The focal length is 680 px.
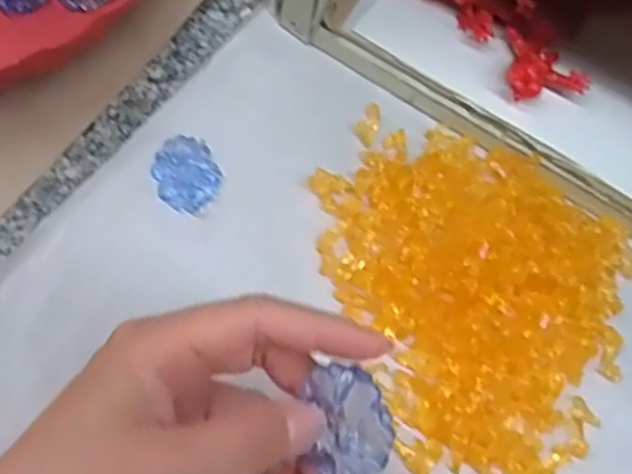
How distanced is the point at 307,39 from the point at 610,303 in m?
0.19

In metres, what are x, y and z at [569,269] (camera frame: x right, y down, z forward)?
(0.111, 0.014, 0.321)

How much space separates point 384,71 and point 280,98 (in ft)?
0.18

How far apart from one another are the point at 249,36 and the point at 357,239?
0.12m

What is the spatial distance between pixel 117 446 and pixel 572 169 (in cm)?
24.3

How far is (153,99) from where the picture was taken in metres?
0.33

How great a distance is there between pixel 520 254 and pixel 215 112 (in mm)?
157

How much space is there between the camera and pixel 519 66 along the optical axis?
13.07 inches

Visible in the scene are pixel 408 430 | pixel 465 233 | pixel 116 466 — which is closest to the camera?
pixel 116 466

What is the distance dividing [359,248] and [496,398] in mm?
84

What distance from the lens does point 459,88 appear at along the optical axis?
1.111ft

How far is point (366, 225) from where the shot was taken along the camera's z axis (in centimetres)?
32.1

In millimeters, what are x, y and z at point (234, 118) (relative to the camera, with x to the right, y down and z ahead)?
(-41, -59, 337)

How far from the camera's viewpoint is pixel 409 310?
12.04 inches

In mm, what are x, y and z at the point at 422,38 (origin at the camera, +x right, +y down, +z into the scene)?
(53, -100, 349)

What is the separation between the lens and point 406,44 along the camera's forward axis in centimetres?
34.5

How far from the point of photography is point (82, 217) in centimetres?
30.1

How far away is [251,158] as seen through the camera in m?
0.33

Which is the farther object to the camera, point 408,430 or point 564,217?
point 564,217

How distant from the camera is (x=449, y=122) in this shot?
345 mm

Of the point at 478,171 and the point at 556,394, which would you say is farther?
the point at 478,171

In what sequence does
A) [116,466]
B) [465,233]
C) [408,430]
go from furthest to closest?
[465,233]
[408,430]
[116,466]

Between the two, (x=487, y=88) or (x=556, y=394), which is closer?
(x=556, y=394)
